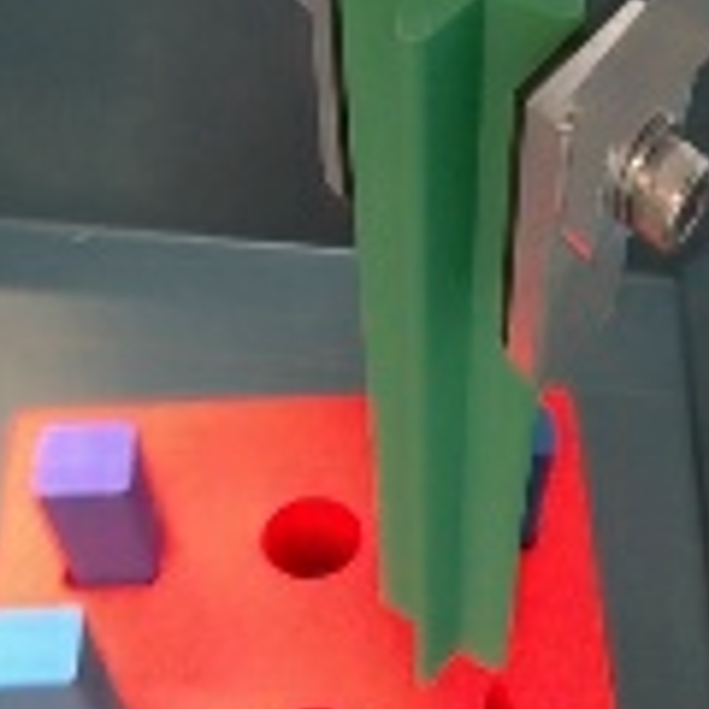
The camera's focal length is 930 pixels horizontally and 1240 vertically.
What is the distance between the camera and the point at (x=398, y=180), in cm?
That's 13.5 centimeters.

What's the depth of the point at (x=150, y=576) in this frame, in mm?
The point at (x=150, y=576) sits about 345 millimeters away.

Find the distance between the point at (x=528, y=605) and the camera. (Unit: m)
Its depth is about 0.341 meters.

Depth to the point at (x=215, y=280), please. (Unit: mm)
It's 473 millimeters away.

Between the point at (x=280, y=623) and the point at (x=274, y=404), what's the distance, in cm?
~7.2 centimeters

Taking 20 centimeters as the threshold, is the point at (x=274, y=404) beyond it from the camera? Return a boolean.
true

